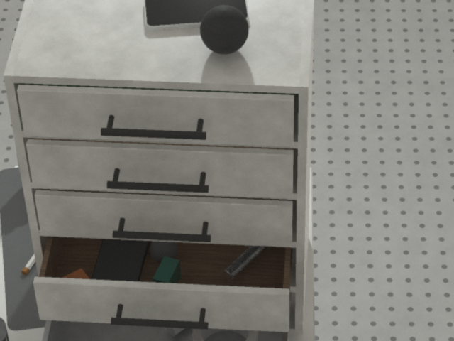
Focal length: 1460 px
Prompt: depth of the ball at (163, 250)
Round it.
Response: About 2.3 m.

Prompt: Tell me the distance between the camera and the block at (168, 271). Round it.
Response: About 2.2 m.

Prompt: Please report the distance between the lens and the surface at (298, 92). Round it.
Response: About 2.0 m.

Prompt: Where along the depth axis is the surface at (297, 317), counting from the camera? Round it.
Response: About 2.3 m.

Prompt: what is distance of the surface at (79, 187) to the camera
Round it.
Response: About 2.1 m.

